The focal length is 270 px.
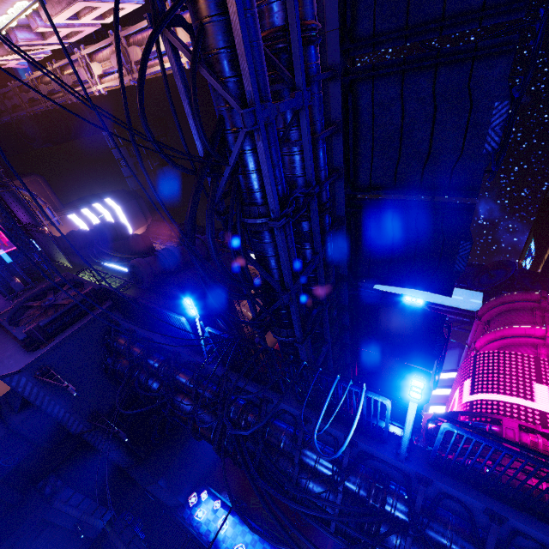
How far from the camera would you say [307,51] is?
24.3 ft

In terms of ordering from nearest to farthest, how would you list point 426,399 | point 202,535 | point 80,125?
point 426,399
point 202,535
point 80,125

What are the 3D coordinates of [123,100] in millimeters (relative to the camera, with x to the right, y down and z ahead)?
(-2466, -2845, 4496)

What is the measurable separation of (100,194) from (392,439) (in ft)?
230

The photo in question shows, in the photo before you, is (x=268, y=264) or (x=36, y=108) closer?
(x=268, y=264)

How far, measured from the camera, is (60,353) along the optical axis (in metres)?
13.8

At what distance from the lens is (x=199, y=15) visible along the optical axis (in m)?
5.36

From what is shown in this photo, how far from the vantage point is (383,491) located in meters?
7.81

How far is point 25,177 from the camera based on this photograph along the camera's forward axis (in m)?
50.2

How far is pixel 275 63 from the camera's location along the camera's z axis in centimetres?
728

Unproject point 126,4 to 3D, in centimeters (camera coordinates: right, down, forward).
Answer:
(-697, -1272, 1294)

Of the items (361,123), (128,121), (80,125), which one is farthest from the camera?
(80,125)

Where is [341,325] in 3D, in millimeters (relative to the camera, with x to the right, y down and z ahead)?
(3764, 2853, 15344)

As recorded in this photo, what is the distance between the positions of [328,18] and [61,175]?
8899 centimetres

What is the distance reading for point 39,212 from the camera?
49.1m

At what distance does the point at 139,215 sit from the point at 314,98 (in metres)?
62.4

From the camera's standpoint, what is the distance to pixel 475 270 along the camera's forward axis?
3366 centimetres

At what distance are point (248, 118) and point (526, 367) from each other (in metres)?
25.6

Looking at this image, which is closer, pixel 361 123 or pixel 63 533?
pixel 361 123

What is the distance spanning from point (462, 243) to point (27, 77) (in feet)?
126

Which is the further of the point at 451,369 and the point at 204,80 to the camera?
the point at 204,80

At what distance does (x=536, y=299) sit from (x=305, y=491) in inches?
1143

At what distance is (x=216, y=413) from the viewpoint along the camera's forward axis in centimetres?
1177
